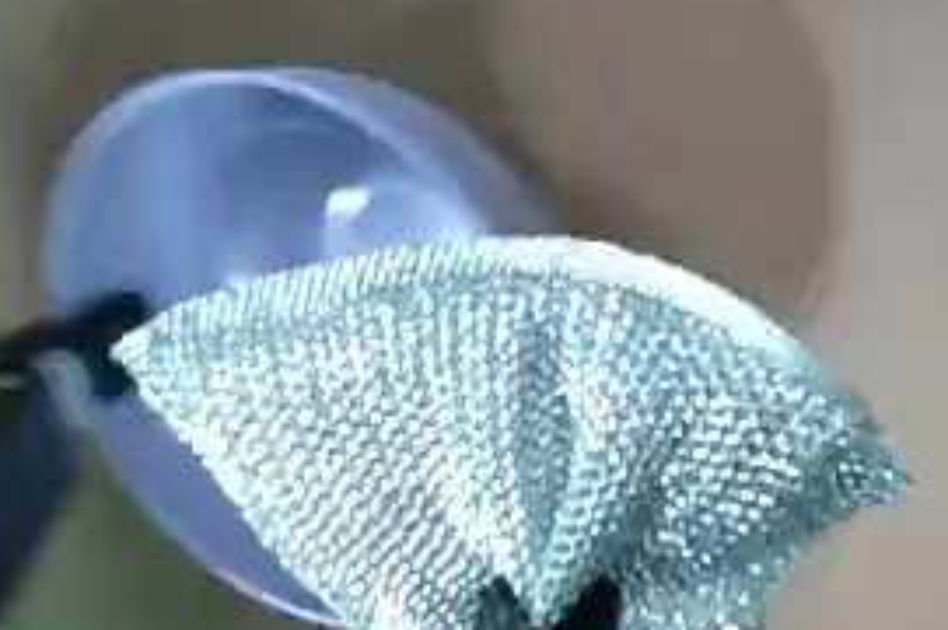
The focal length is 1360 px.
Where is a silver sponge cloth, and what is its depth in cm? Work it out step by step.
Position in the image: (543, 414)
Edges: (170, 424), (809, 545)
Size in the image = √((809 - 170)² + (545 - 424)²) = 650 px
True size ≈ 7.4 cm
Distance from the camera = focal length × true size / size in the image = 1360 × 7.4 / 650 = 15.5 cm
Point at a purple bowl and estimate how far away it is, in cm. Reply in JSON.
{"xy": [211, 180], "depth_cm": 34.6}
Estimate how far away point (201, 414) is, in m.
0.15
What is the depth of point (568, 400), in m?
0.14
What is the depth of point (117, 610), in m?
0.48
